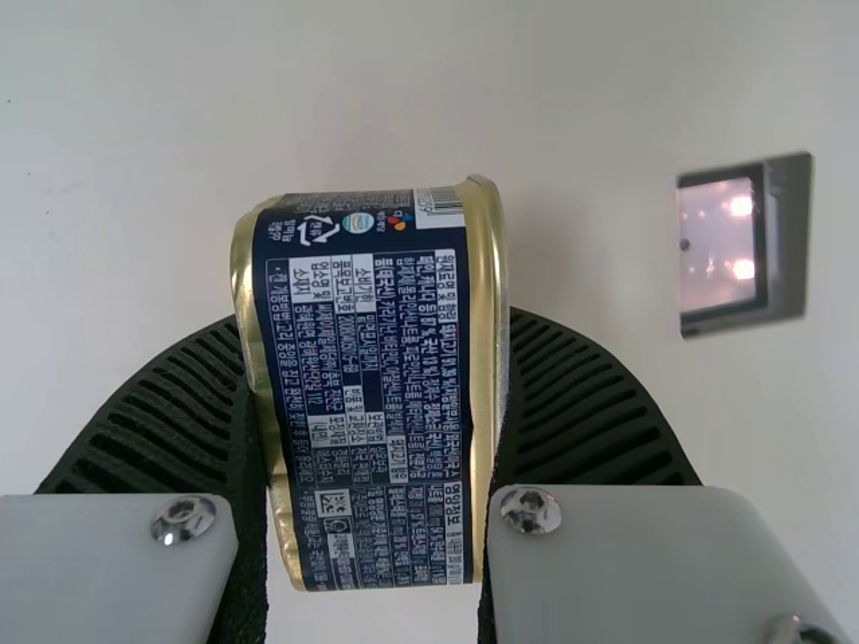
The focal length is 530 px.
Query: The dark blue can @ (369, 403): how wide? Reply in plain English.
Result: roughly 1.8 in
Query: Guess how far the dark blue can @ (369, 403) is from the lens. Reply in plain English.
Result: Around 3.7 in.
Query: How long is the dark blue can @ (369, 403) in reality? Reply in plain English.
Result: 3.1 in.
